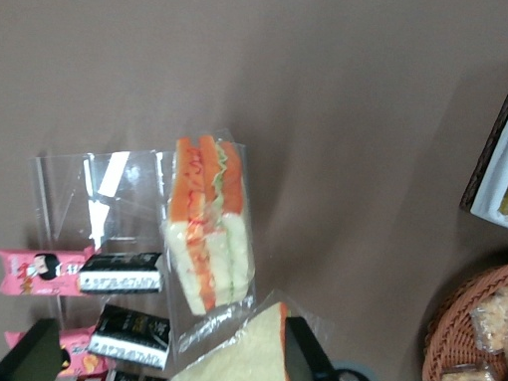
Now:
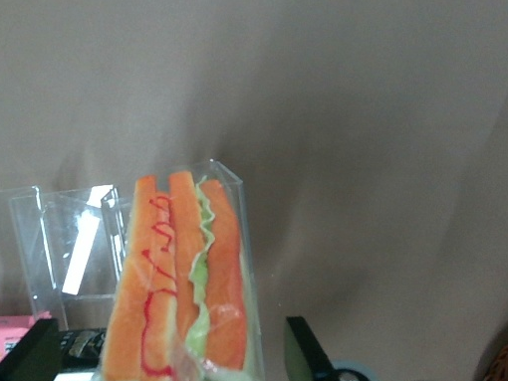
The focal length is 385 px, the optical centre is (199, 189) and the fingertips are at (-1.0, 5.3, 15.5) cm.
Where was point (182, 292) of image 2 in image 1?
[208, 190]
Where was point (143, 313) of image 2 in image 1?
[187, 197]
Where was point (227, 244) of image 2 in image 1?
[234, 170]
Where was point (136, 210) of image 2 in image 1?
[179, 154]
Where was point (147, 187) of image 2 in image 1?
[185, 143]
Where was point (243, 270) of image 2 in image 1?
[242, 184]
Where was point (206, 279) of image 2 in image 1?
[221, 185]
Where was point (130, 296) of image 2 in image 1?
[181, 190]
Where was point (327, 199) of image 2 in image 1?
[310, 172]
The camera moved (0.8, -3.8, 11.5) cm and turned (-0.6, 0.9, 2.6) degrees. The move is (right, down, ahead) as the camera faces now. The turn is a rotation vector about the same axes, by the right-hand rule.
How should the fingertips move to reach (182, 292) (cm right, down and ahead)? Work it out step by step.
Match in image 1: (208, 190)
Lens distortion: small
Corrected for the turn = (208, 190) rotated by (0.6, -0.9, -2.6) degrees = (202, 186)
Shift in y = 186 - 292 = -106 px
Pixels from centre = 186 - 189 = -3 px
Depth = (focal length · move down - pixels from centre · move ahead) / shift = (385 · (-3.8) - (-3) · 11.5) / (-106) = (-1463 - (-34.5)) / (-106) = -1428.5 / (-106) = 13.5 cm
Right of the camera = (x - centre x) · depth / focal length = (182 - 199) · 13.5 / 385 = -0.6 cm
Down from the camera = (y - centre y) · depth / focal length = (292 - 189) · 13.5 / 385 = 3.6 cm
Offset = (right, down, depth) - fingertips = (-0.6, 3.6, 13.5) - (-1.0, 5.3, 15.5) = (0.4, -1.7, -2.0) cm
If I closed now, would that point be between the fingertips? no
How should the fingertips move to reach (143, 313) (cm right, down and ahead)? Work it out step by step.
Match in image 1: (187, 197)
Lens distortion: small
Corrected for the turn = (187, 197) rotated by (0.6, -0.9, -2.6) degrees = (181, 194)
Shift in y = 194 - 313 = -119 px
Pixels from centre = 194 - 189 = 5 px
Depth = (focal length · move down - pixels from centre · move ahead) / shift = (385 · (-3.8) - 5 · 11.5) / (-119) = (-1463 - 57.5) / (-119) = -1520.5 / (-119) = 12.8 cm
Right of the camera = (x - centre x) · depth / focal length = (143 - 199) · 12.8 / 385 = -1.9 cm
Down from the camera = (y - centre y) · depth / focal length = (313 - 189) · 12.8 / 385 = 4.1 cm
Offset = (right, down, depth) - fingertips = (-1.9, 4.1, 12.8) - (-1.0, 5.3, 15.5) = (-0.9, -1.2, -2.7) cm
If I closed now, would that point be between the fingertips? maybe
